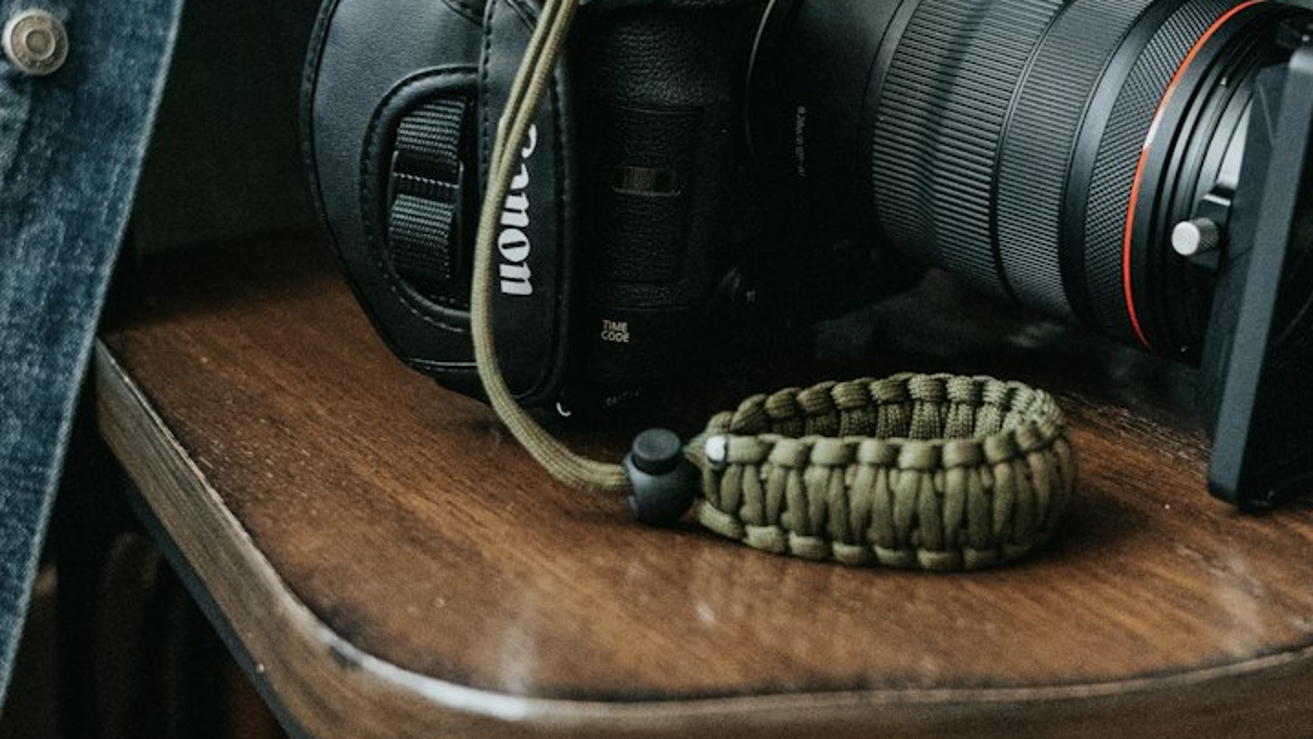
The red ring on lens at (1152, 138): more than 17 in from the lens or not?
Yes

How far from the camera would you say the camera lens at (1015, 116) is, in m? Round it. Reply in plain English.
From the viewpoint of this photo, the camera lens at (1015, 116) is 0.84 m away.

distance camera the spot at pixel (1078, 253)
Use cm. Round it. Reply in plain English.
In this image, the depth of the spot at pixel (1078, 253) is roughly 83 cm.

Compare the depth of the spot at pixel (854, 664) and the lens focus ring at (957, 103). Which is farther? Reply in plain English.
Comparing the spot at pixel (854, 664) with the lens focus ring at (957, 103), the object at greater depth is the lens focus ring at (957, 103).

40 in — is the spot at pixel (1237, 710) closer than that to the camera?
Yes

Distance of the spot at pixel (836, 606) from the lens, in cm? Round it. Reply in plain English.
The spot at pixel (836, 606) sits 76 cm from the camera.

